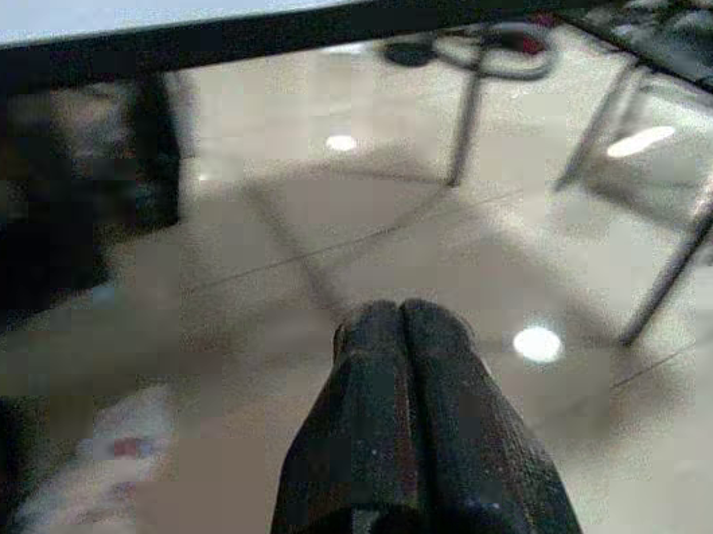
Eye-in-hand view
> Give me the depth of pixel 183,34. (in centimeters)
22.1 cm.
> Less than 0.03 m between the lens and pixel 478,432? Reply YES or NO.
NO.
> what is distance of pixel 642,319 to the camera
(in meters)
0.977 m.
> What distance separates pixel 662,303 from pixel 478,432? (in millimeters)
1016 mm.
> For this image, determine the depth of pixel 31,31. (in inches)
7.8 in.
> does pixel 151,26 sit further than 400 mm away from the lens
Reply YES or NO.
NO.
